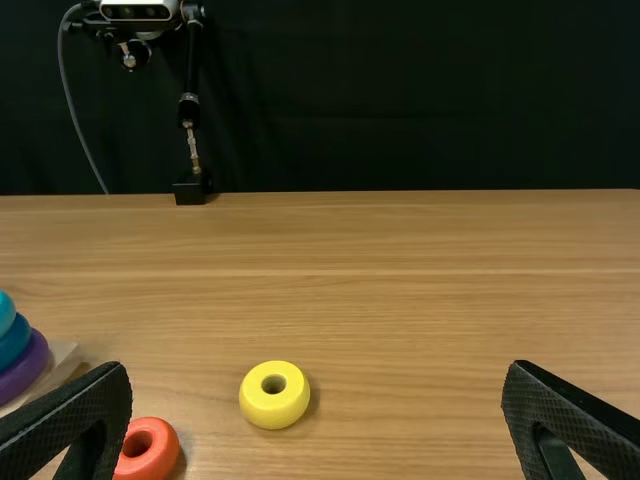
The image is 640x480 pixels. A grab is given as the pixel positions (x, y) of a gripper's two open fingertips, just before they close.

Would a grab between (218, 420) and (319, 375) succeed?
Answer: Yes

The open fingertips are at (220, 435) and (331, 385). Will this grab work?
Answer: Yes

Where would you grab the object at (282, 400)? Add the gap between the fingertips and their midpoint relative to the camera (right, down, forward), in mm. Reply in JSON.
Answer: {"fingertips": [[226, 410], [325, 393]], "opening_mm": 70, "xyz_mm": [-26, 113, 274]}

